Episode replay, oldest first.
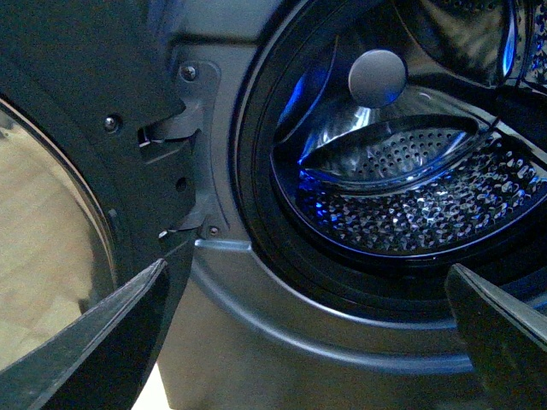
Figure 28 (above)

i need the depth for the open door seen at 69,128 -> 15.7 centimetres
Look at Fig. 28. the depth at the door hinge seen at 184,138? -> 24.0 centimetres
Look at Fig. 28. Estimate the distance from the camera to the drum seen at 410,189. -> 73.4 centimetres
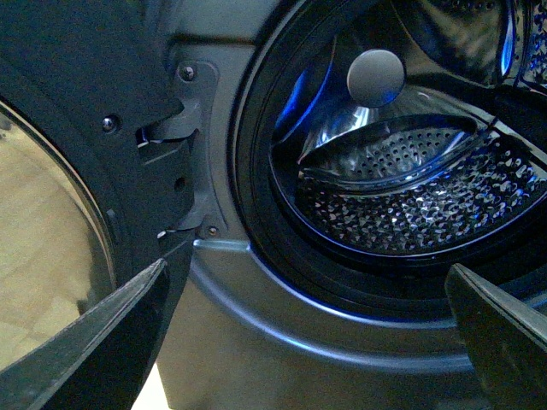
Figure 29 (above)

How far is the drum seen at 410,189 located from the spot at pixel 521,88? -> 25.9 centimetres
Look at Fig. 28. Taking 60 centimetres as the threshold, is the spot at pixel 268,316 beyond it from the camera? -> no
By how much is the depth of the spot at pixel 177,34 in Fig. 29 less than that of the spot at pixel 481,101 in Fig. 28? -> 44.8 centimetres
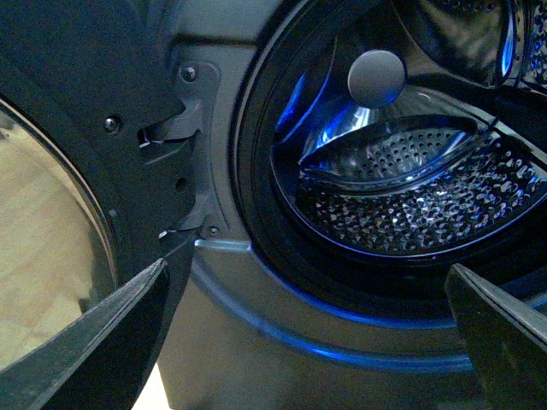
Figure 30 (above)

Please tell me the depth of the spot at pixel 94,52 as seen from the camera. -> 15.9 centimetres
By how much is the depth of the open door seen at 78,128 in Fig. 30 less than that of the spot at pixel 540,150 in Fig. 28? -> 39.5 centimetres
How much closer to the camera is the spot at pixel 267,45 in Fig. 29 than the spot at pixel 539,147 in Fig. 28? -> 33.2 centimetres
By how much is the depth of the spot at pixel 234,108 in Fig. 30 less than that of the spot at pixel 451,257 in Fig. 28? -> 16.0 centimetres
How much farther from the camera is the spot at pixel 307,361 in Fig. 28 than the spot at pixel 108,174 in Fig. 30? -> 21.0 centimetres
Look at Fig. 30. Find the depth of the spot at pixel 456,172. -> 65.7 centimetres
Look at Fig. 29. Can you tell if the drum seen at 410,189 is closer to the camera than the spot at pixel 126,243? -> no
